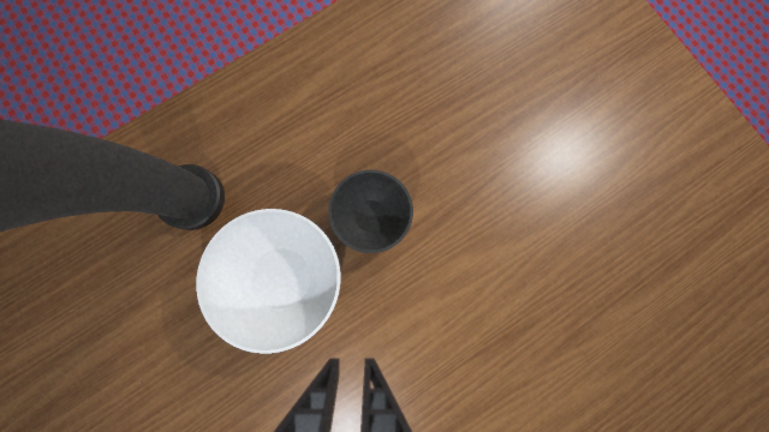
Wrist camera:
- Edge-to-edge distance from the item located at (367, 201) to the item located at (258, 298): 1 cm
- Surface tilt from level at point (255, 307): 30°
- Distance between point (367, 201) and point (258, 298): 20 cm
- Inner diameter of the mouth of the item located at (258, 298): 17 cm
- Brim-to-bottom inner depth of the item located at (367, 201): 5 cm
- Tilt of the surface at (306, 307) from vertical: 57°
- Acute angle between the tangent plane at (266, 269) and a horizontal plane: 0°
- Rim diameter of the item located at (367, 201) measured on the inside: 10 cm
